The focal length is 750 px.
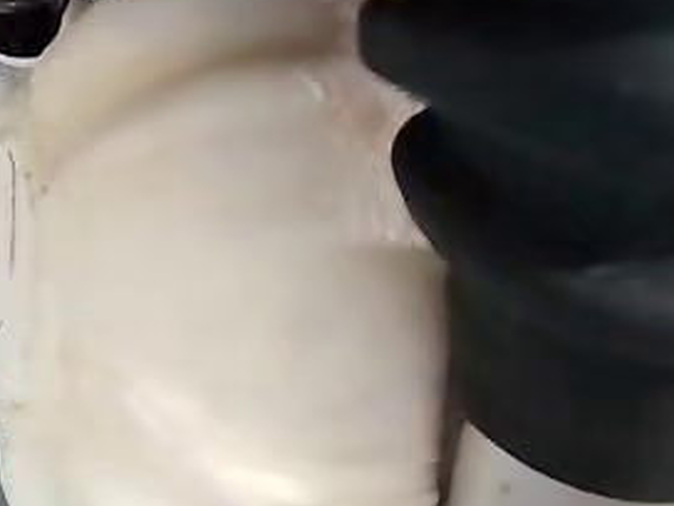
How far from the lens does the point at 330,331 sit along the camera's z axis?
89 millimetres

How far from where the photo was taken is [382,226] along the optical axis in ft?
0.286

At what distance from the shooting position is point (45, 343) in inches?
3.92

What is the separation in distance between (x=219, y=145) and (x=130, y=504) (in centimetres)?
4.9

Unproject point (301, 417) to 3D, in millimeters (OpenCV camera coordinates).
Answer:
(-4, 21, 92)

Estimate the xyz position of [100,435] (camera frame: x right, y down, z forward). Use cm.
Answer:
(-3.2, 2.4, 9.7)

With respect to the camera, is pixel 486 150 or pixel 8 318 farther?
pixel 8 318

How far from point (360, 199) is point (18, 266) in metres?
0.048

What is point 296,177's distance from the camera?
3.47 inches

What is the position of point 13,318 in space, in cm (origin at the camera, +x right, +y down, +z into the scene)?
(-4.5, 0.9, 10.1)

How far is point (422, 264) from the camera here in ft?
0.286

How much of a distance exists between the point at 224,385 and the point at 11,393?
0.035 metres

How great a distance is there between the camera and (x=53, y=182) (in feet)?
0.314

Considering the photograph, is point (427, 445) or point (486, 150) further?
point (427, 445)

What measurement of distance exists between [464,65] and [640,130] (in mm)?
14

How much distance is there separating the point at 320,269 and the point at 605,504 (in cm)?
4.0

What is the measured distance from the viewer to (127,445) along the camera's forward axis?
9.6 centimetres

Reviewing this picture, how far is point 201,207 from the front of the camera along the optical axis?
8.9cm

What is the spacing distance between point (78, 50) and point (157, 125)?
0.014 metres

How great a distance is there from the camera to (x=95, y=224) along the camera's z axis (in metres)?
0.093

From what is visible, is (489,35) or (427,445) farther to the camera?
(427,445)
